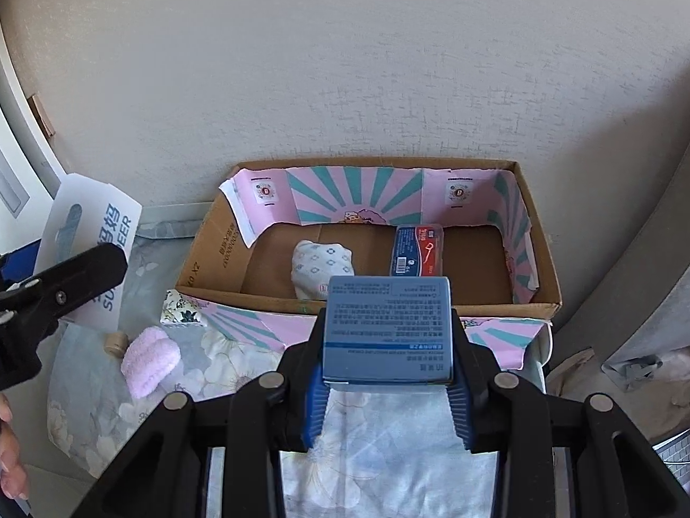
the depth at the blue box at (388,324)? 9.7 centimeters.
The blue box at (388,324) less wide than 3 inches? Yes.
